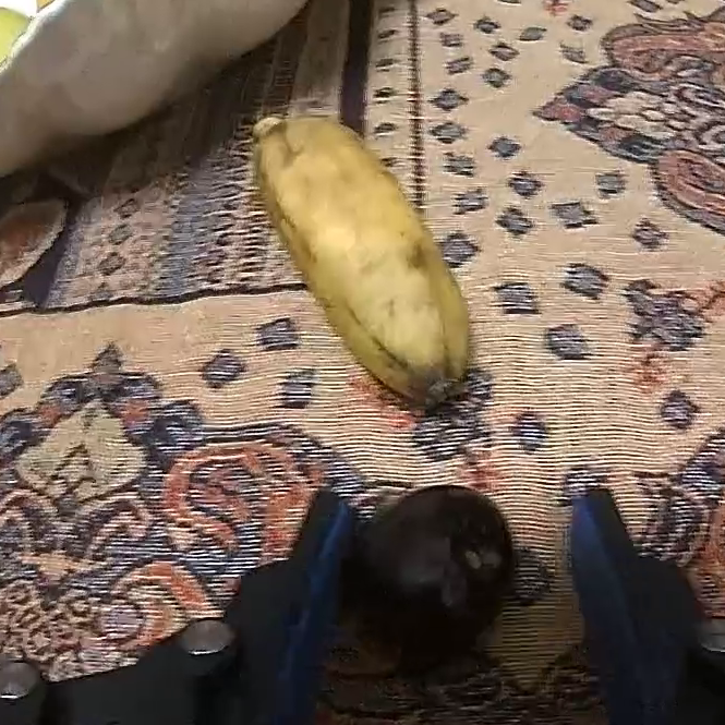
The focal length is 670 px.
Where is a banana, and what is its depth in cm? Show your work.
Position in the image: (350, 228)
Opposite edges: (308, 287), (420, 218)
Span in pixels = sqrt((420 - 308)**2 + (287 - 218)**2) = 132 px
Actual span ~ 2.8 cm
Distance = focal length * actual span / span in pixels = 670 * 2.8 / 132 = 14.2 cm
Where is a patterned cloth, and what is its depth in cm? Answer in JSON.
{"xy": [77, 396], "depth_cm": 14.3}
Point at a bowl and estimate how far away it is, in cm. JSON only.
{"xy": [113, 46], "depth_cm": 13.4}
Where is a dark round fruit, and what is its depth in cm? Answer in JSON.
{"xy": [429, 568], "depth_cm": 10.2}
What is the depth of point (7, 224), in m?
0.174
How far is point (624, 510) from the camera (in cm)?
12.7
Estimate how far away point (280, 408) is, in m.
0.141
